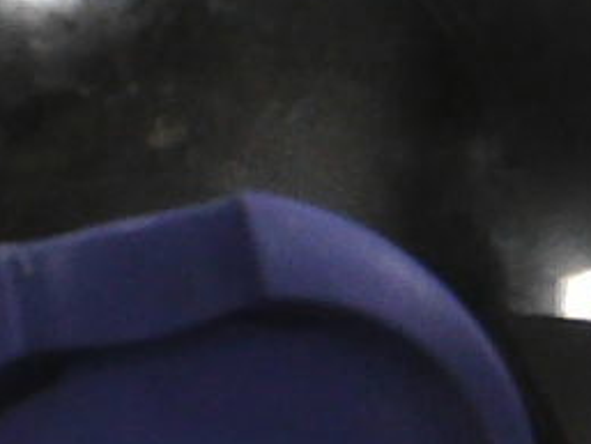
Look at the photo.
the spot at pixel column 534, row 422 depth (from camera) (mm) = 99
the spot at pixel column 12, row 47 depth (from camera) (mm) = 153
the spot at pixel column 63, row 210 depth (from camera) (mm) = 160
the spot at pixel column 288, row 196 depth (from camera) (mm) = 168
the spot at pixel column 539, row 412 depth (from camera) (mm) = 99
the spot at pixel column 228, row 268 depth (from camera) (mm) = 88
